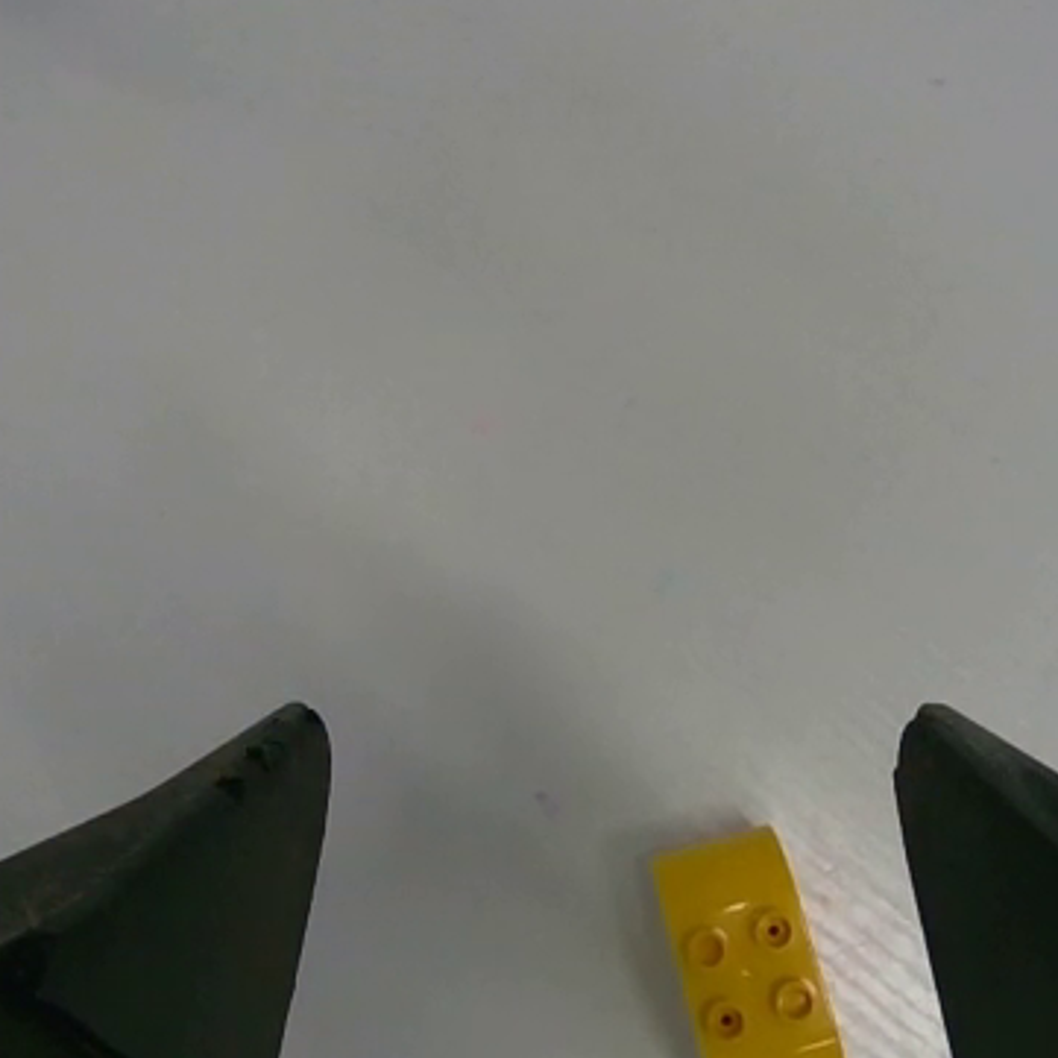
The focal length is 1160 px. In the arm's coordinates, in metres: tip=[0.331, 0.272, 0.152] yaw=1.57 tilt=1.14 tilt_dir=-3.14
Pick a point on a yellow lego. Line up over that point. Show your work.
Yellow lego: at (725, 895)
Where the gripper would land: (633, 820)
Error right in the image ≈ 0.022 m
Error up in the image ≈ -0.019 m
Image right, in the arm's axes = (cos(yaw), sin(yaw)) = (cos(1.57), sin(1.57)) = (0.001, 1.000)
Image up, in the arm's axes = (-sin(yaw), cos(yaw)) = (-1.000, 0.001)
Move = error right * image right + error up * image up = 0.022 * (0.001, 1.000) + (-0.019) * (-1.000, 0.001) = (0.019, 0.022) m
Goal = tip + move = (0.331, 0.272) + (0.019, 0.022) = (0.350, 0.294) m
Distance to move = sqrt(0.019^2 + 0.022^2) = 0.029 m
Lined up already (within 0.02 m)? 0.029 >= 0.02, so no
